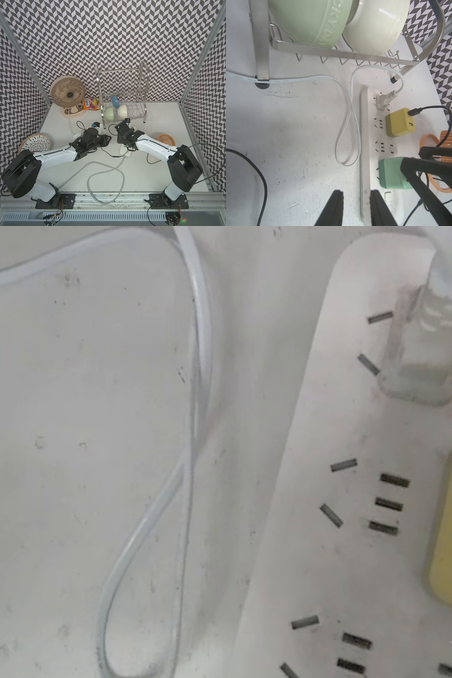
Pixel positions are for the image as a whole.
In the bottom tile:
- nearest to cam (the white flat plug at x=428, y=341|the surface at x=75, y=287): white flat plug at x=428, y=341
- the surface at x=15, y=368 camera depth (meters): 0.22
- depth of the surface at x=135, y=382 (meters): 0.22
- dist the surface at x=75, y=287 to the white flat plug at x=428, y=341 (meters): 0.12
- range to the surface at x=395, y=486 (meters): 0.20
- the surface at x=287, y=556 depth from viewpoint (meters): 0.20
